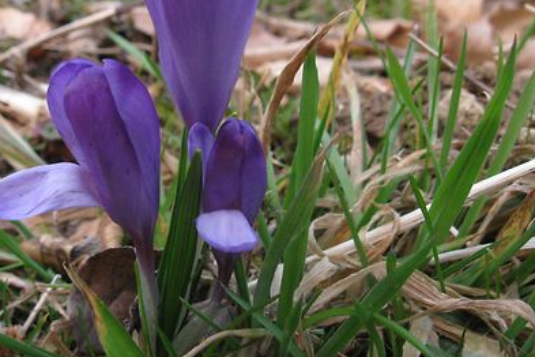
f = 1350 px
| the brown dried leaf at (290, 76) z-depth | 25.7 cm. |
